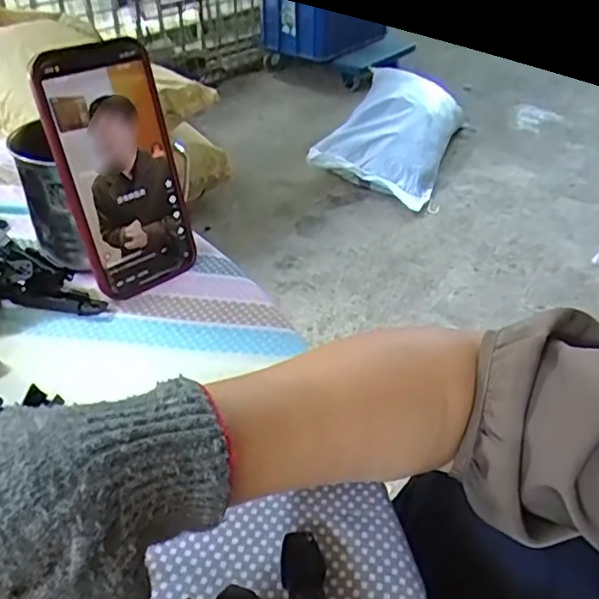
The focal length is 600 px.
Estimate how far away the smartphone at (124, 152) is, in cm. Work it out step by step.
Edge pixels: (81, 44), (144, 292)
Actual span parallel to the image plane: about 16.6 cm
Apparent span = sqrt((144 - 81)^2 + (292 - 44)^2) = 256 px
Distance from the camera = focal length * actual span / apparent span = 600 * 16.6 / 256 = 38.9 cm
